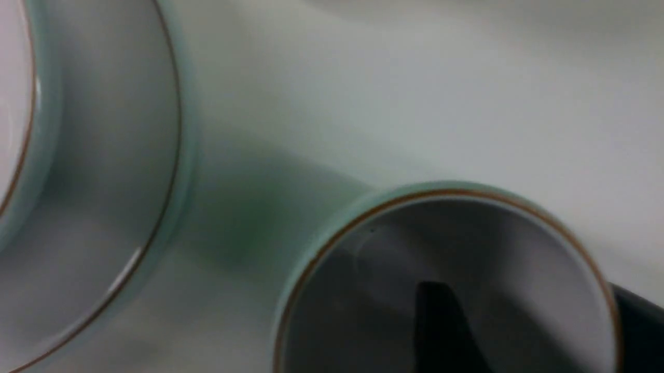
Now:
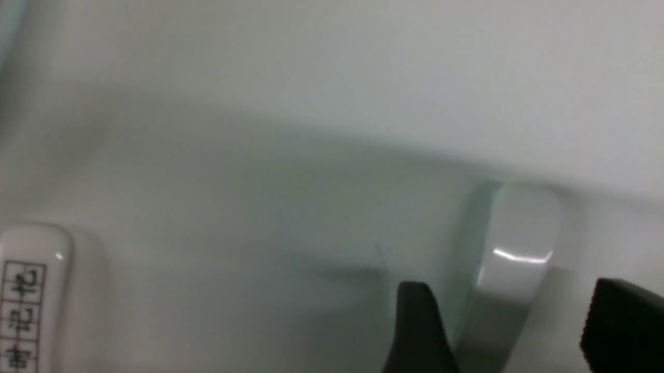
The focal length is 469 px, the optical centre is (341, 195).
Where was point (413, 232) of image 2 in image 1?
out of view
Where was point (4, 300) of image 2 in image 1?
out of view
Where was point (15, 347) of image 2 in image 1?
out of view
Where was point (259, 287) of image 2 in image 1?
out of view
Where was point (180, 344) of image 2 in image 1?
out of view
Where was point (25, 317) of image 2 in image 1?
out of view
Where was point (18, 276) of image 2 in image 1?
out of view
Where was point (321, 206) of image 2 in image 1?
out of view
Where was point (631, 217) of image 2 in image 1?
out of view
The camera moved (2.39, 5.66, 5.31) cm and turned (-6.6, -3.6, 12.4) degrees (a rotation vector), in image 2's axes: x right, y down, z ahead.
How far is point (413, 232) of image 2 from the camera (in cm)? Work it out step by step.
Match in image 1: out of view, so can't triangulate
Depth ≈ 13.4 cm
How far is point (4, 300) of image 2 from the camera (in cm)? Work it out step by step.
Match in image 1: out of view, so can't triangulate
Depth ≈ 12.5 cm
